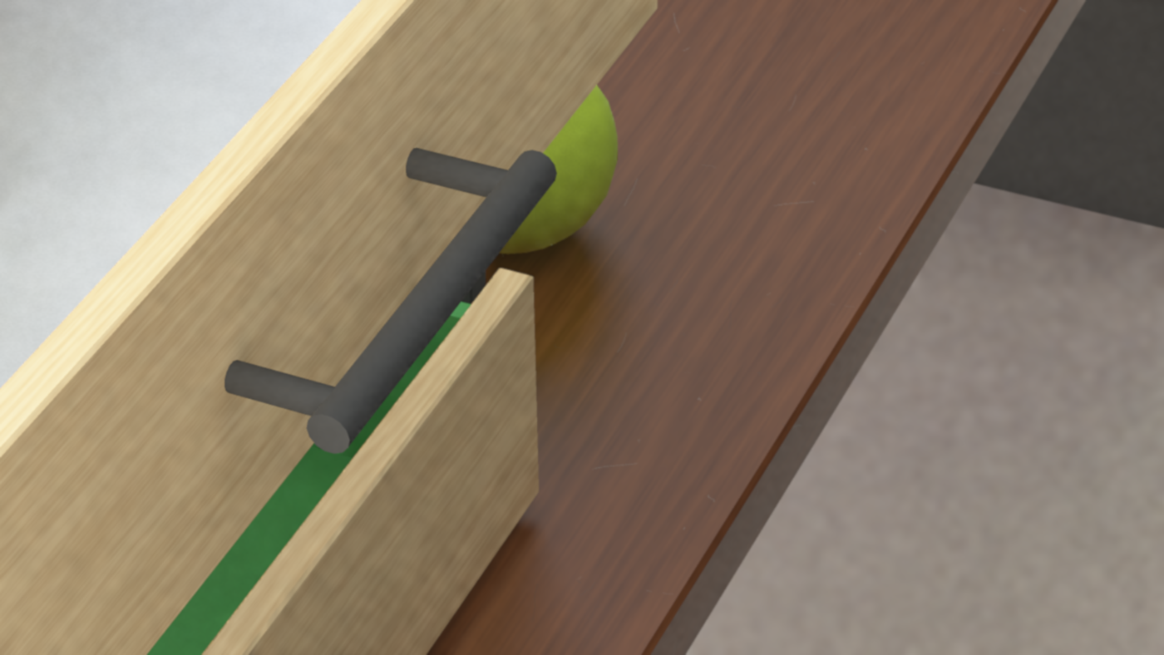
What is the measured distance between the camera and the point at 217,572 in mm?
1060

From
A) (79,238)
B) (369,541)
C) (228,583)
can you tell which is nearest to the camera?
(79,238)

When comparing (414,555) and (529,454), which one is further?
(529,454)

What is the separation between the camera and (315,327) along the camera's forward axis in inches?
30.68

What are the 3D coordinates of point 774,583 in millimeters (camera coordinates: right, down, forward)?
(132, 175, 2194)

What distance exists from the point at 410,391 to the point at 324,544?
2.91 inches

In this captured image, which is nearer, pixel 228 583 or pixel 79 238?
pixel 79 238

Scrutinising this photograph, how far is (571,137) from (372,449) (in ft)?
0.777

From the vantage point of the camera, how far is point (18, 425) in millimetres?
656

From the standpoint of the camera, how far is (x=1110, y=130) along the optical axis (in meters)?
2.483

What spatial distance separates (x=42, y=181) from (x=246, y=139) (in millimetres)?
163

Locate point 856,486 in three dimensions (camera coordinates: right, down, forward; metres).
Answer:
(0.195, 0.113, 2.274)

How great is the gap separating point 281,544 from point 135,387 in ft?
1.237

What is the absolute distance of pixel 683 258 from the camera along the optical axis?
1.209m

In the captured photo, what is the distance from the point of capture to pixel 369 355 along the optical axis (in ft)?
2.426

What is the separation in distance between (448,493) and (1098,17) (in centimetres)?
150.9

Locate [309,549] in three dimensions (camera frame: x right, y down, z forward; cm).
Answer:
(-7.9, 6.5, 93.1)

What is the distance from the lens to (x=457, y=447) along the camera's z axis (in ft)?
3.315

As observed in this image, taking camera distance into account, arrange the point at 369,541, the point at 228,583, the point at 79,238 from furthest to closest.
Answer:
the point at 228,583, the point at 369,541, the point at 79,238

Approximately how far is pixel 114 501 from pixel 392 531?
0.916 ft

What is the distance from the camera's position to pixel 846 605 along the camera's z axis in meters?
2.176

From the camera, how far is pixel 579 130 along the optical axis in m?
1.173
